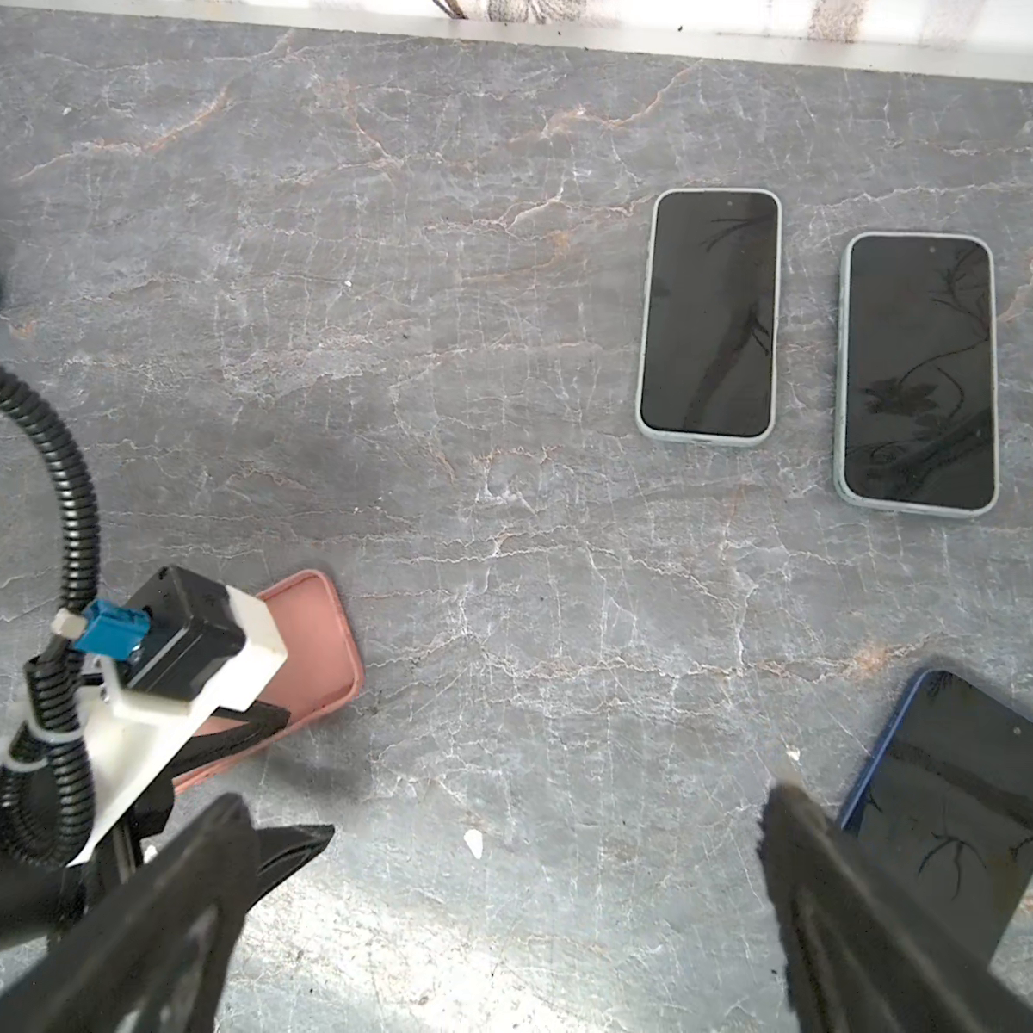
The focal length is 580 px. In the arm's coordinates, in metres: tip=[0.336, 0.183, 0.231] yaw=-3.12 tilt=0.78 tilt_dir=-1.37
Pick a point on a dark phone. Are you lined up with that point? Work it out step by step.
Dark phone: pixel (968, 783)
Where the gripper would land if lowered straight down: (572, 730)
Gap right in the image ~ 0.179 m
Gap up in the image ~ -0.022 m
Image right, in the arm's axes = (cos(yaw), sin(yaw)) = (cos(-3.12), sin(-3.12)) = (-1.000, -0.022)
Image up, in the arm's axes = (-sin(yaw), cos(yaw)) = (0.022, -1.000)
Move = gap right * image right + gap up * image up = 0.179 * (-1.000, -0.022) + (-0.022) * (0.022, -1.000) = (-0.179, 0.018) m
New position = tip + move = (0.336, 0.183) + (-0.179, 0.018) = (0.157, 0.201) m
Distance to move = sqrt((-0.179)**2 + 0.018**2) = 0.180 m
Lined up (within 0.02 m)? 0.180 >= 0.02, so no
